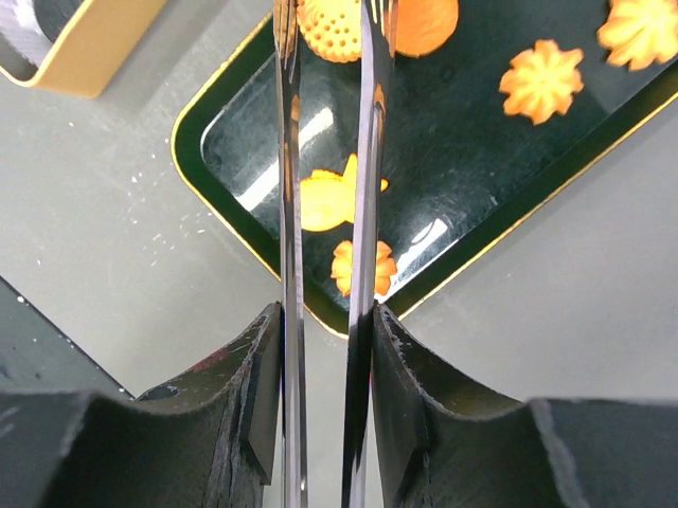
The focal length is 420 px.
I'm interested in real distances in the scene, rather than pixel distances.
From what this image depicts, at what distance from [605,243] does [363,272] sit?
208mm

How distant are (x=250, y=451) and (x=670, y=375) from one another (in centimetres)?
30.9

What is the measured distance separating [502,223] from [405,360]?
0.18 meters

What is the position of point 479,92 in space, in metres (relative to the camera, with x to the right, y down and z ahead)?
(0.083, -0.097, 0.242)

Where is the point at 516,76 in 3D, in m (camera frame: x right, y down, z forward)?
(0.101, -0.103, 0.234)

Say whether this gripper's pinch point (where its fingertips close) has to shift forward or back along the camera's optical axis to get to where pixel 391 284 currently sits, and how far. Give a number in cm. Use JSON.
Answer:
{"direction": "forward", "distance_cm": 12.6}

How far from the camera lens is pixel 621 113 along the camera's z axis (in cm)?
23.3

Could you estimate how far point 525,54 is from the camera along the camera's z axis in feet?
0.76

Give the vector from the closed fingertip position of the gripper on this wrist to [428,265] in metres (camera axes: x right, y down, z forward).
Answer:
(0.062, -0.015, 0.121)

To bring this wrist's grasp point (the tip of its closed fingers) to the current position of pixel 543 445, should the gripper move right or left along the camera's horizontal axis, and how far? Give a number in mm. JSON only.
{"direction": "right", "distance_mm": 21}

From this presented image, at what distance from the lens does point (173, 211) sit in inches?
11.19

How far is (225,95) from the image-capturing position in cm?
25.3

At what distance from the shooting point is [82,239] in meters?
0.30

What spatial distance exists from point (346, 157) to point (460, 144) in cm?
6.9

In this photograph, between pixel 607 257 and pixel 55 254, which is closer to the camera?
pixel 607 257

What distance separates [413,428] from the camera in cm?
7.0

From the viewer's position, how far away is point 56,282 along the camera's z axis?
0.31 m

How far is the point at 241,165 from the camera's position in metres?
0.27

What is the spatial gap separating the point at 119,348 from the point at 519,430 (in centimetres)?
33.7

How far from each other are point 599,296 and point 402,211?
14.0cm

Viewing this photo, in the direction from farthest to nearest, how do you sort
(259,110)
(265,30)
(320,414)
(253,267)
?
(320,414)
(253,267)
(259,110)
(265,30)

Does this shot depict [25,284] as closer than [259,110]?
No

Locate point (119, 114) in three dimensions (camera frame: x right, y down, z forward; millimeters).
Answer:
(-146, -95, 273)

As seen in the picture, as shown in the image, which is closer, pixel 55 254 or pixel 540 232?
pixel 540 232

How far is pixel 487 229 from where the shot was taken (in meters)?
0.25

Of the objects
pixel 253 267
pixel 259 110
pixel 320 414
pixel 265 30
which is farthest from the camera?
pixel 320 414

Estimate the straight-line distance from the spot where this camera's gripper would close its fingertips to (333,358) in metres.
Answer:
0.16
